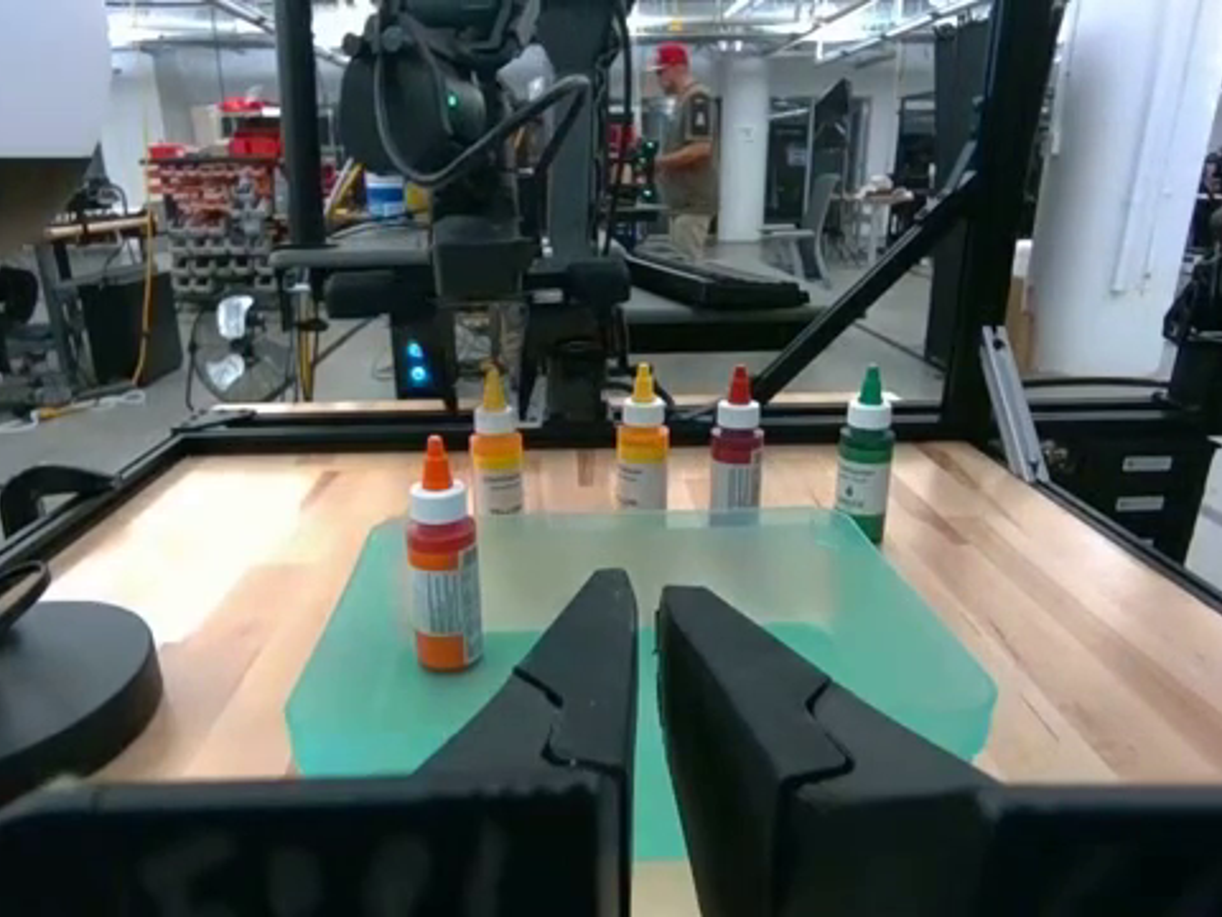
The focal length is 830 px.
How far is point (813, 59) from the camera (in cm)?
445.6
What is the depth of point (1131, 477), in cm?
83.7
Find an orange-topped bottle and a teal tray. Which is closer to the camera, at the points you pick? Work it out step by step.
Orange-topped bottle: at (444, 551), depth ~ 42.2 cm
Teal tray: at (787, 561), depth ~ 49.8 cm
Compare the depths: 42.2 < 49.8
Answer: orange-topped bottle
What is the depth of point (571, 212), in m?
0.675
